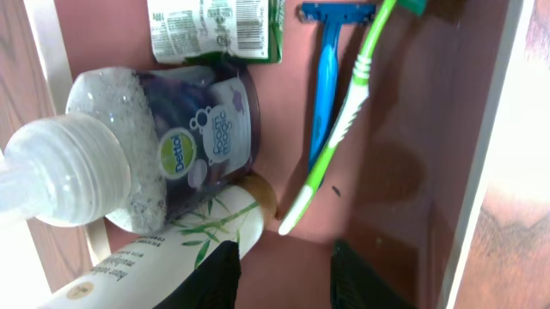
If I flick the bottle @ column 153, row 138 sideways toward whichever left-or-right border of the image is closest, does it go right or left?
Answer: Left.
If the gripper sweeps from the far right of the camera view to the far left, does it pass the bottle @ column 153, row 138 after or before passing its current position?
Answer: After.
